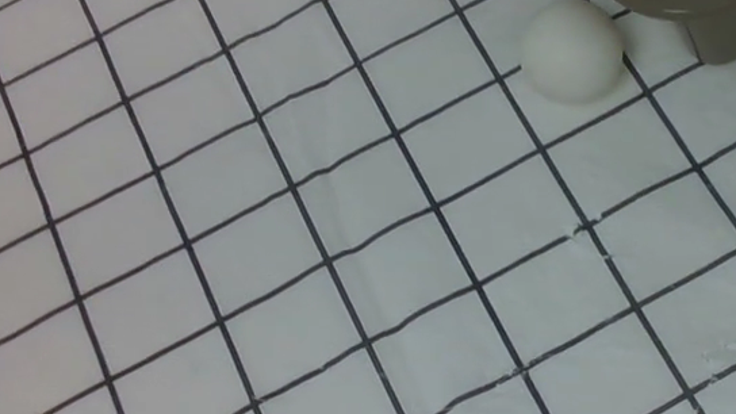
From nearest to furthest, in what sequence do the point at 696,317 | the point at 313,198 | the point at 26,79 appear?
the point at 696,317 → the point at 313,198 → the point at 26,79

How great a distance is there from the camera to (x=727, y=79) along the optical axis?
18.22 inches

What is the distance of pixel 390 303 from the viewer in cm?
46.5

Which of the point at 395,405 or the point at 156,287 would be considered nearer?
the point at 395,405

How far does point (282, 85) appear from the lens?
0.53 m

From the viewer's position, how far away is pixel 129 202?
1.718 feet

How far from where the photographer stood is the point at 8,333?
0.51 m

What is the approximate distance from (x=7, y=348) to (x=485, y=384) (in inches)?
7.68

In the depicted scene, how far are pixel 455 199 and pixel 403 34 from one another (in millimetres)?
84

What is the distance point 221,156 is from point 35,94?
0.321ft

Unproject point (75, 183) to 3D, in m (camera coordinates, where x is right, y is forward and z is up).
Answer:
(-0.120, 0.536, 0.009)

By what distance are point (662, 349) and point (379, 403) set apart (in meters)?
0.10

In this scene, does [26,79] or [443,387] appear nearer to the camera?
[443,387]

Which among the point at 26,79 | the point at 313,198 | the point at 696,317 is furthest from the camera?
the point at 26,79

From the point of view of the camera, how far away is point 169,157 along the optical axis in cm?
52.8

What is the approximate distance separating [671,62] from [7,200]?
281 mm

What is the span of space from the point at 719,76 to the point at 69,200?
270mm

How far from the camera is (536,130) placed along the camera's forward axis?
1.574 ft

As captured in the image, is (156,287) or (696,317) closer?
(696,317)

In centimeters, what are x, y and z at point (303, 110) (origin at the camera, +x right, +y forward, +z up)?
(-2.6, 51.8, 4.0)

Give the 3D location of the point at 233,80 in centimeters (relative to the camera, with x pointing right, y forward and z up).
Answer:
(-5.6, 53.6, 5.3)

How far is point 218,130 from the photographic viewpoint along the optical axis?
1.728 feet

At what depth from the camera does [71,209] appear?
531mm
